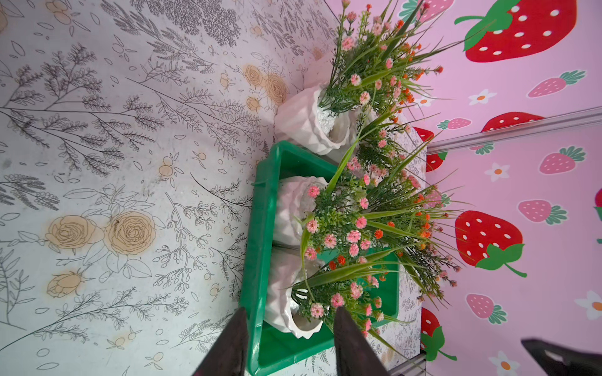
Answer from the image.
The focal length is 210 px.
Q1. Find the distance between the spot at pixel [351, 205] and the spot at pixel [370, 141]. Give it in inches. Round it. Return JSON.
A1. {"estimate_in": 6}

Q2. Between the spot at pixel [341, 316] and the spot at pixel [143, 91], what's the distance? Give it in inches. Round it. Return JSON.
A2. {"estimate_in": 10}

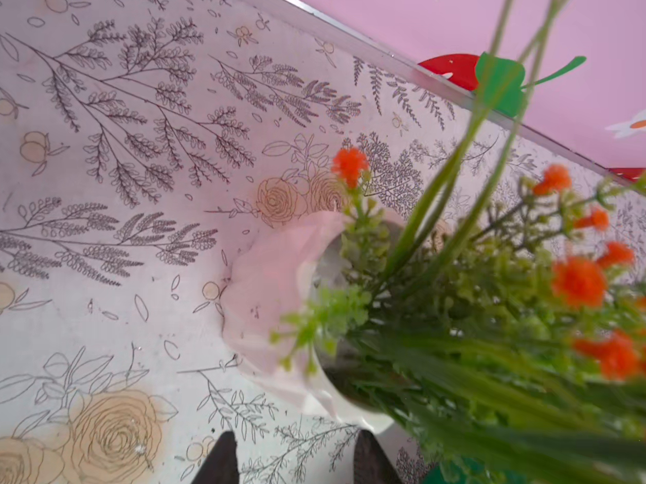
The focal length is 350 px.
Q3. Find the distance between the spot at pixel [592, 22] and the spot at pixel [168, 412]. Give it in inches. Round it. Return JSON.
A3. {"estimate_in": 15}

Q4. Between the spot at pixel [374, 91] and the spot at pixel [24, 81], what's the distance? Give it in inches. Round it. Return JSON.
A4. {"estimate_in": 8}

